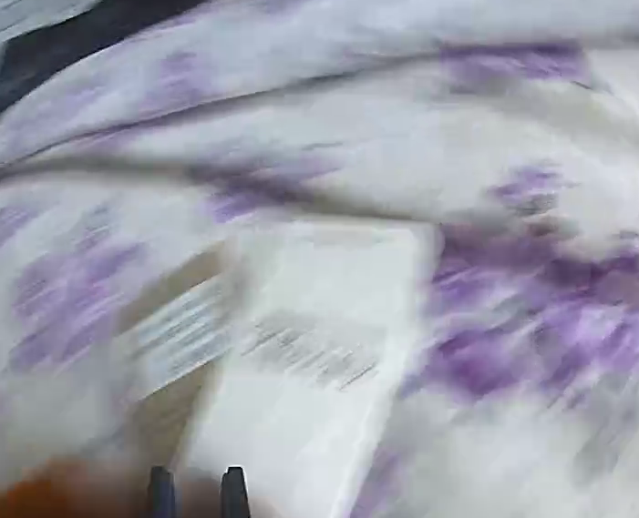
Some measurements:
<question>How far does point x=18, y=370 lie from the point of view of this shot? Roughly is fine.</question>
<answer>The range from the camera to point x=18, y=370 is 19 cm.</answer>
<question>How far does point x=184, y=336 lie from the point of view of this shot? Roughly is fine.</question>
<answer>The range from the camera to point x=184, y=336 is 16 cm.</answer>
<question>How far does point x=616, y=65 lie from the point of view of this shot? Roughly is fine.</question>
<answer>The range from the camera to point x=616, y=65 is 13 cm.</answer>
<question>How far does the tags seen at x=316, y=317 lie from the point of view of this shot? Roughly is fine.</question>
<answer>The range from the camera to the tags seen at x=316, y=317 is 14 cm.</answer>
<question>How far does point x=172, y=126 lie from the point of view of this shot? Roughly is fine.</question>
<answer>The range from the camera to point x=172, y=126 is 20 cm.</answer>
